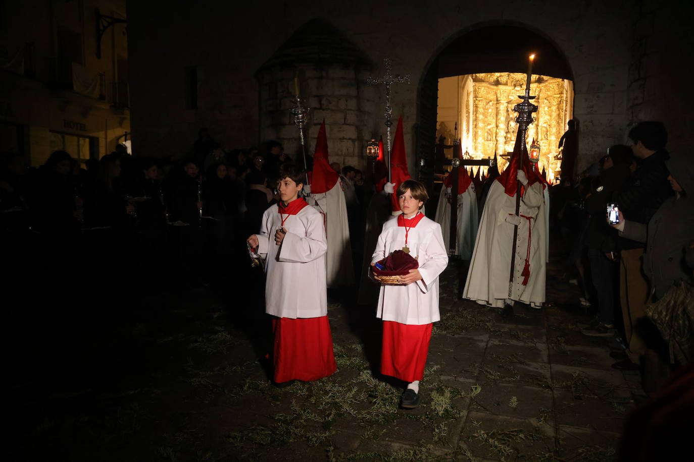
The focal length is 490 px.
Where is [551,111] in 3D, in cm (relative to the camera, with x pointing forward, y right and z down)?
(2492, 1051, -616)

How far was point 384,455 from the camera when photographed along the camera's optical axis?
2.89m

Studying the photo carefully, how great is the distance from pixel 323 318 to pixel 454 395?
1184mm

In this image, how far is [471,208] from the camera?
33.4ft

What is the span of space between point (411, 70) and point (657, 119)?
5.21 metres

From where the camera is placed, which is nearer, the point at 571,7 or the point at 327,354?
the point at 327,354

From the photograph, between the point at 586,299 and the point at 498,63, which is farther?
the point at 498,63

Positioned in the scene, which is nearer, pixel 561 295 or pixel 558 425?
pixel 558 425

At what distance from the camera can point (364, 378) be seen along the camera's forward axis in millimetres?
4012

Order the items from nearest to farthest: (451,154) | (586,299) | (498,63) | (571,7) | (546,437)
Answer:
1. (546,437)
2. (586,299)
3. (571,7)
4. (498,63)
5. (451,154)

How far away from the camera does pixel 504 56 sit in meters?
14.6

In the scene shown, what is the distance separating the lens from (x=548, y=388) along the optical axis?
152 inches

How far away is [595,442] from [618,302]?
268 centimetres

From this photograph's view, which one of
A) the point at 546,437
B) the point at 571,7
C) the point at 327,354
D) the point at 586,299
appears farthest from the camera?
the point at 571,7

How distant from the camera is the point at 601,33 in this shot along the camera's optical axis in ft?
33.4

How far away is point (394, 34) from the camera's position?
1153 cm

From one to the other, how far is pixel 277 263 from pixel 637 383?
10.1ft

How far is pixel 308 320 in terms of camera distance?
3.88 meters

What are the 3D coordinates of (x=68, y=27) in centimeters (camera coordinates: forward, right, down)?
(1898, -1087, -797)

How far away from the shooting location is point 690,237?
11.4 ft

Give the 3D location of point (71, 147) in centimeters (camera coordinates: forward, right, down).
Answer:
(2014, -1141, -349)

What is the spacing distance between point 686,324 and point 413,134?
29.4 feet

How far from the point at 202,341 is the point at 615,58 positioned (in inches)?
392
